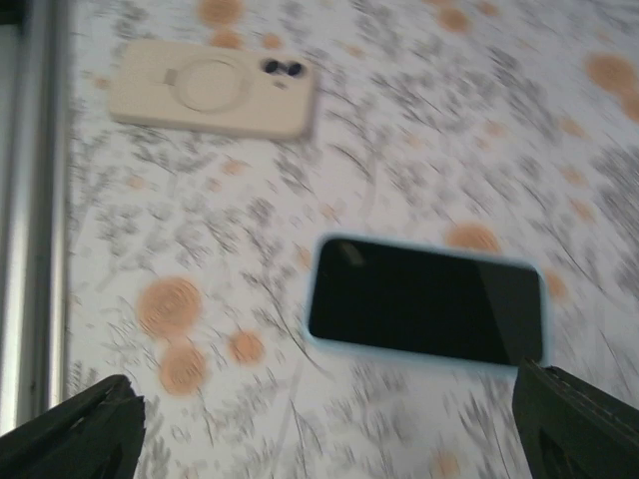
The actual length of the cream-coloured case at [192, 87] is close to 149mm.
From where the picture was taken, the phone case at [382, 353] is about 254mm away.
